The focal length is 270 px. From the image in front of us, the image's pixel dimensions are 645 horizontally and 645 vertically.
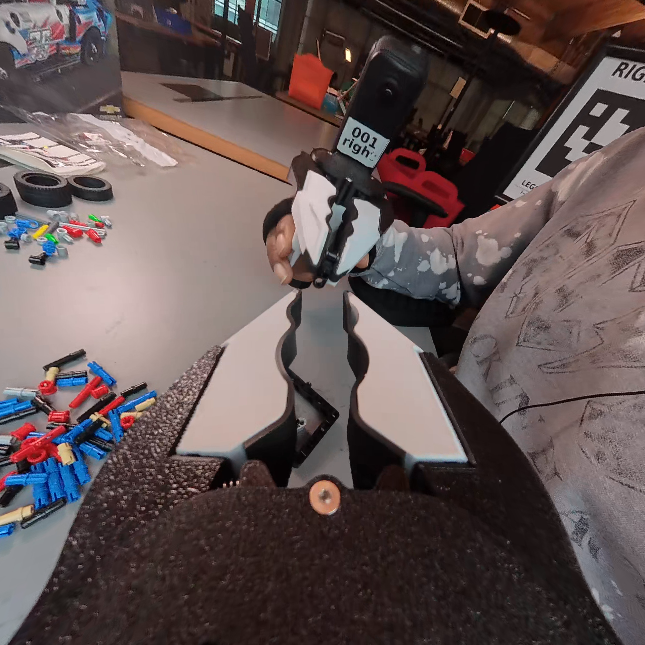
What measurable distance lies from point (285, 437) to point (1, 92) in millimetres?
634

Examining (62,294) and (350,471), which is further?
(62,294)

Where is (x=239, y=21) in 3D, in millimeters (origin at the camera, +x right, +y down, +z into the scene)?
(-847, -3076, 2767)

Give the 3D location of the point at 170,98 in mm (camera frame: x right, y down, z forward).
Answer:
(-382, -561, 678)

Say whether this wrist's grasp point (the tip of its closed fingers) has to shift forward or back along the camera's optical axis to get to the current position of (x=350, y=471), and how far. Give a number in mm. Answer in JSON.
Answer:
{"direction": "forward", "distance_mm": 59}

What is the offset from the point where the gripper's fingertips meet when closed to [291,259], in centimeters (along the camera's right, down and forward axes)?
(-2.4, -3.3, 5.4)

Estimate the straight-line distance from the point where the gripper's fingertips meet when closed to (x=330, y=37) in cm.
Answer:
568.5

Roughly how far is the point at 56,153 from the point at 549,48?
6747mm

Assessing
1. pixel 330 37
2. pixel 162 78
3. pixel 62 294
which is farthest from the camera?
pixel 330 37

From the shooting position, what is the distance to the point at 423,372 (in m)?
0.086

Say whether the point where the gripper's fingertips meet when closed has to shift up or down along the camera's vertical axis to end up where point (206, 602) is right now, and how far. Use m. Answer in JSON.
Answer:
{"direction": "down", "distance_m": 0.055}

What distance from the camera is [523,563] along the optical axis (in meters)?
0.044

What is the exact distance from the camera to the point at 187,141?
60.3 cm

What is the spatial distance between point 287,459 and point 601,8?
6.668 metres

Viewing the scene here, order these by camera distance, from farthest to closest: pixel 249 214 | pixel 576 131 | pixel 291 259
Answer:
pixel 576 131 > pixel 249 214 > pixel 291 259

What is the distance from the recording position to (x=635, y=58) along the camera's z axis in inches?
19.25

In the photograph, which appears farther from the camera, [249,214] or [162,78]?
[162,78]

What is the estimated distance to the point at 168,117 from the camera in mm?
574

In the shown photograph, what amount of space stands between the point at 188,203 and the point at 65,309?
0.258 metres

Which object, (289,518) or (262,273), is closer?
(289,518)

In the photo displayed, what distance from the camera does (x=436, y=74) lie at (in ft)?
15.013

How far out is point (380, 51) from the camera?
0.601 feet

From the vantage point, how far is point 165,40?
2630 millimetres

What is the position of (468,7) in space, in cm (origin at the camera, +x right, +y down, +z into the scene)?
(216.4, -467.9, 402.1)

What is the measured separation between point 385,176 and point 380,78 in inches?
36.47

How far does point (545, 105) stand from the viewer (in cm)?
438.5

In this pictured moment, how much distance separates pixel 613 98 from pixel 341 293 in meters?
0.665
